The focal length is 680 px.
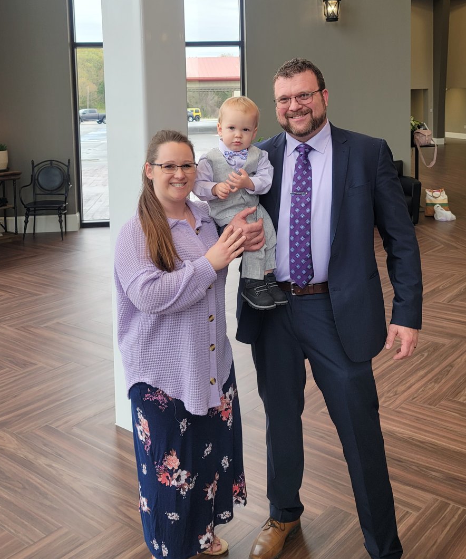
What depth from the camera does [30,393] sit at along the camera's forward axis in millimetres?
4049

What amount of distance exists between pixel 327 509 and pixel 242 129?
1.59 m

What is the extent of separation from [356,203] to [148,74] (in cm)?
144

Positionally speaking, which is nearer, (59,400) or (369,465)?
(369,465)

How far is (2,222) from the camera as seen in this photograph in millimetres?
9223

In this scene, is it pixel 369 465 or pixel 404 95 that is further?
pixel 404 95

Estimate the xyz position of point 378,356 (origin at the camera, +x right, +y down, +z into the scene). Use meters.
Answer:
(0.96, 0.51, 4.49)

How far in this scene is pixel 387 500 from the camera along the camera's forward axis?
2.27m

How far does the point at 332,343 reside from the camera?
7.35 feet

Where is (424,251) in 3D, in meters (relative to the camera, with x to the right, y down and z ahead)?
(2.10, -0.31, 7.46)

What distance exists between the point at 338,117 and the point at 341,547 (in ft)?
24.5

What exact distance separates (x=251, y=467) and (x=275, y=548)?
0.69 meters

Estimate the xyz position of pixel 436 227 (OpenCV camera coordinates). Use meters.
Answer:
(2.62, -0.67, 8.73)

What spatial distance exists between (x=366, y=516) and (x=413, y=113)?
22473 millimetres

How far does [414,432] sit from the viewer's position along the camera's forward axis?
3449mm

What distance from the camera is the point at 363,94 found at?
9.19m

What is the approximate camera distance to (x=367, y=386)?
223cm

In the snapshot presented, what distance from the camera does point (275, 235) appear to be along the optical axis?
2.26 meters

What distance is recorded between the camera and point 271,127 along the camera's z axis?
9.25 metres

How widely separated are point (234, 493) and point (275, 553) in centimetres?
27

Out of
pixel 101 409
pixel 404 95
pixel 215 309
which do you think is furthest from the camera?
pixel 404 95

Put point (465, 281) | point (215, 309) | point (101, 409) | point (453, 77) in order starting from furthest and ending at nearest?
point (453, 77)
point (465, 281)
point (101, 409)
point (215, 309)

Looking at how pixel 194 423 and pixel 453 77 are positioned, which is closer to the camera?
pixel 194 423
